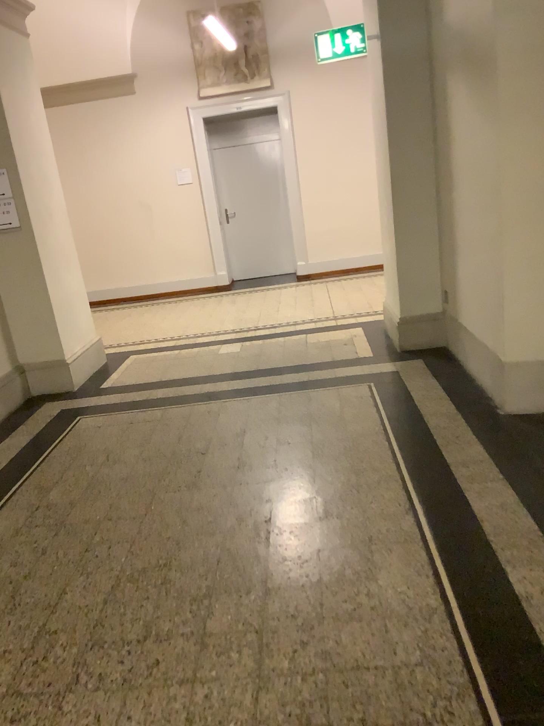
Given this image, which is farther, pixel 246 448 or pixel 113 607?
pixel 246 448

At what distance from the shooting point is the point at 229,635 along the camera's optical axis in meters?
1.98

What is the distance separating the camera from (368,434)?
3328 millimetres

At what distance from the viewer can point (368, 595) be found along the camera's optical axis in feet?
6.78

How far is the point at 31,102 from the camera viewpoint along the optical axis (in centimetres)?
463

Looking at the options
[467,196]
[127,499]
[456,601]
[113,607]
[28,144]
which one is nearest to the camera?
[456,601]

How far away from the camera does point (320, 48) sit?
4.35m

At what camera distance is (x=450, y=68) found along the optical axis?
3479 millimetres

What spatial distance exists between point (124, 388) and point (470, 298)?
2.66 meters

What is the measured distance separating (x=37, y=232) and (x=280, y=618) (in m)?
3.67

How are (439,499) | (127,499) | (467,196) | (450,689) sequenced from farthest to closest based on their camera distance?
(467,196)
(127,499)
(439,499)
(450,689)

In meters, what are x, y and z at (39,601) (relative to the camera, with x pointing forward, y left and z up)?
(2.30, 0.88, -0.94)

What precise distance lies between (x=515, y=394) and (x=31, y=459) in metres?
2.83

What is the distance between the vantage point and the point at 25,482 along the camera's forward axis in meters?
3.34

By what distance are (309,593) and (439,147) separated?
325 cm

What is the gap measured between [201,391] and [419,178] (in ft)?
7.32

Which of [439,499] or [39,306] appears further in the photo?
[39,306]

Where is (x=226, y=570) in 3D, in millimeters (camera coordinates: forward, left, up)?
(2318, 170, -830)

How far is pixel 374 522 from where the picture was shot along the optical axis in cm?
249

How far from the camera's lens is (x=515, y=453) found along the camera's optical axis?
2844 millimetres

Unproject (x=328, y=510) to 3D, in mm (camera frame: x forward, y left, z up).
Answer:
(2627, -254, -680)

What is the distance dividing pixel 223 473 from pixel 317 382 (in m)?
1.33

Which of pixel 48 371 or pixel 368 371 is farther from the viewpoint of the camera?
pixel 48 371
